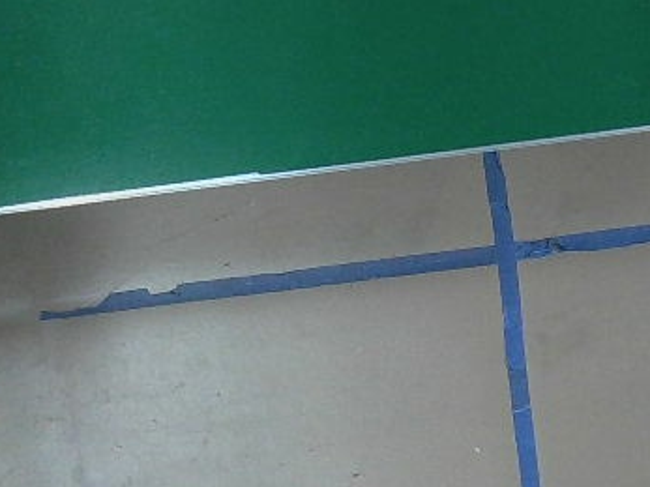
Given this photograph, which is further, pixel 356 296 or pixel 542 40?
pixel 356 296

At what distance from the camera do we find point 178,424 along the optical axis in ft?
1.55

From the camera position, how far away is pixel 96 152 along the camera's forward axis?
1.312 ft

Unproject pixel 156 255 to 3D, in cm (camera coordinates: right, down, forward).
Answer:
(-8.8, 0.7, 47.2)

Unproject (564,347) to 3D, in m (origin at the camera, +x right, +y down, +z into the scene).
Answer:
(0.127, 0.055, 0.449)

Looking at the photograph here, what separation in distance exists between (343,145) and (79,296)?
181 mm

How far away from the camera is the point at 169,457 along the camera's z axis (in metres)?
0.47

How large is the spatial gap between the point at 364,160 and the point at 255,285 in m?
0.11

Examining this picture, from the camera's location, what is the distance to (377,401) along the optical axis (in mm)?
461

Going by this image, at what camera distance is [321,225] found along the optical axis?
1.515 feet

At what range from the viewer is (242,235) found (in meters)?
0.47

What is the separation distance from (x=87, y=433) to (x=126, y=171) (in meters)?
0.16

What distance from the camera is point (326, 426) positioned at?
1.523 feet

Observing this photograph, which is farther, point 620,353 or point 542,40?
point 620,353

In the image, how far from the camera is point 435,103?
0.38 meters

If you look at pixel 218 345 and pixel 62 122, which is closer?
pixel 62 122

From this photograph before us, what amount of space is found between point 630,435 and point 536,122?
184 millimetres

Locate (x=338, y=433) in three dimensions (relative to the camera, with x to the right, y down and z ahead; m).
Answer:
(0.007, 0.103, 0.464)

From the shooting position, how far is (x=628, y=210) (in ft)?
1.45

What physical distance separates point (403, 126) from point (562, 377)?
0.546ft

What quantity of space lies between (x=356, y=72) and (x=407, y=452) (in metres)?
0.20
